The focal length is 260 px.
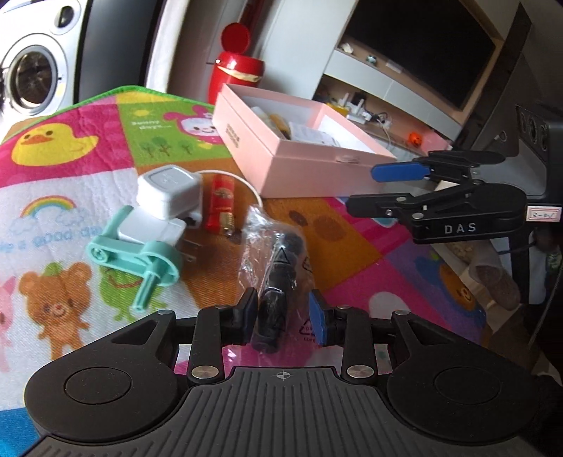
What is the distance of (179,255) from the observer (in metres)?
0.16

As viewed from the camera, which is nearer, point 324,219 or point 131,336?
point 131,336

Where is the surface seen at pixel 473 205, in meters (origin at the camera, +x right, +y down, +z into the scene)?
(0.118, -0.016, 0.130)

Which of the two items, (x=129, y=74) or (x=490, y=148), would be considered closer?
(x=129, y=74)

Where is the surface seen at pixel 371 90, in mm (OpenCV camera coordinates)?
(690, -1084, 1727)

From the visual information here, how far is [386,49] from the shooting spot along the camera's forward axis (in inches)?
60.93

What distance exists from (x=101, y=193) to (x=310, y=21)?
1702mm

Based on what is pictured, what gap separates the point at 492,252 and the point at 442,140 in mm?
2761

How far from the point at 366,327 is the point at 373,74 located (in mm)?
2080

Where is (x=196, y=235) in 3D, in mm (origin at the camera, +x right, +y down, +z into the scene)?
(-69, 3, 205)

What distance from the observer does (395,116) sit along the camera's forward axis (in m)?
2.25

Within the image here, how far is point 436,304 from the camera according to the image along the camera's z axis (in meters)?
0.24

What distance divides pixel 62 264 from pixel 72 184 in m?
0.10

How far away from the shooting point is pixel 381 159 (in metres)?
0.32

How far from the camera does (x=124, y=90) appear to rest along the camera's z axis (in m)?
0.35

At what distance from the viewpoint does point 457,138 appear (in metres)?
2.29

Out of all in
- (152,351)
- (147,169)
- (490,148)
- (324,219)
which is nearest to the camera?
(152,351)

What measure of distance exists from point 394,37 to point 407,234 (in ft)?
6.57

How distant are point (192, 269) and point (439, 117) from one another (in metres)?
2.70

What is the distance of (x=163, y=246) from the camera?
0.15 m

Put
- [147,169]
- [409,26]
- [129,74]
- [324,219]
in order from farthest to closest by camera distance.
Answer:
[409,26] > [129,74] > [324,219] > [147,169]

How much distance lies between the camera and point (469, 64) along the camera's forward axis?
5.612ft

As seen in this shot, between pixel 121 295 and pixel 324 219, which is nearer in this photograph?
pixel 121 295
